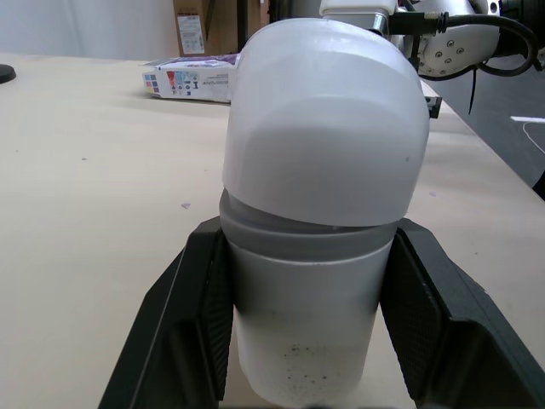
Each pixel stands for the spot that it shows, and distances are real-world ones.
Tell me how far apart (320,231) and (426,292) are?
0.075ft

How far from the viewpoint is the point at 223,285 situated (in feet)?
0.246

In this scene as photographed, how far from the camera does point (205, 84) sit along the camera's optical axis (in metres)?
0.384

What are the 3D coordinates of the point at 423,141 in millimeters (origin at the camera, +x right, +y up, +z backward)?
(30, 12, -66)

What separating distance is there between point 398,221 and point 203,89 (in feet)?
1.178

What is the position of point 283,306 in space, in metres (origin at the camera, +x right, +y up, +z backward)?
(0.002, -0.023, -0.075)

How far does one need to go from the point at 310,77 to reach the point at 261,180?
0.070 feet

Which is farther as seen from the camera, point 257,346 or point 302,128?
point 257,346

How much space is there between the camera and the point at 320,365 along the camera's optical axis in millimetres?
85

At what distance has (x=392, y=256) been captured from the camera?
0.081m

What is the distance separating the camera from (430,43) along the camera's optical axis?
0.947ft

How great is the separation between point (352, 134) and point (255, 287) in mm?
39

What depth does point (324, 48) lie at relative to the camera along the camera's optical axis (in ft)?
0.218

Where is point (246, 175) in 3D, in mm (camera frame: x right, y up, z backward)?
(-5, 5, -65)

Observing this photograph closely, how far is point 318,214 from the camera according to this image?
0.064 m

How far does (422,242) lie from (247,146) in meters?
0.044

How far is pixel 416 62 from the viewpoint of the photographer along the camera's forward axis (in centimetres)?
26.9

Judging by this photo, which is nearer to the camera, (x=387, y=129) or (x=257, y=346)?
(x=387, y=129)

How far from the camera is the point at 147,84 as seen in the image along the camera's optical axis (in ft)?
1.281
